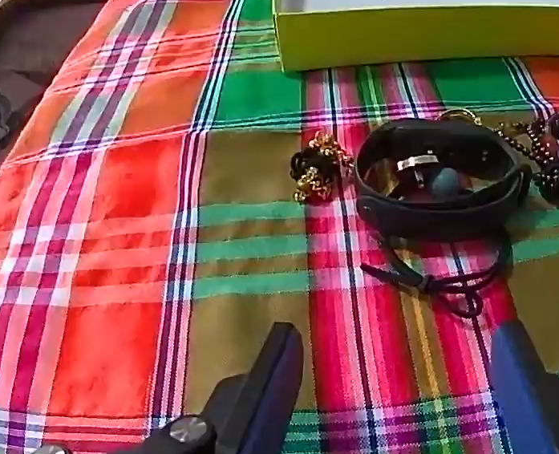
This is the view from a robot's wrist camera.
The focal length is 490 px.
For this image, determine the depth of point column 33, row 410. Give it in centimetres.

14.9 centimetres

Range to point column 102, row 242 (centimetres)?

19.3 centimetres

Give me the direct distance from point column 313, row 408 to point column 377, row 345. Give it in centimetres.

2.9 centimetres

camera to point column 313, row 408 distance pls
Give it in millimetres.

137 millimetres

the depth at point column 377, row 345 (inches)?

5.8 inches

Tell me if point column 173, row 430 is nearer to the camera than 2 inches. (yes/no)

no

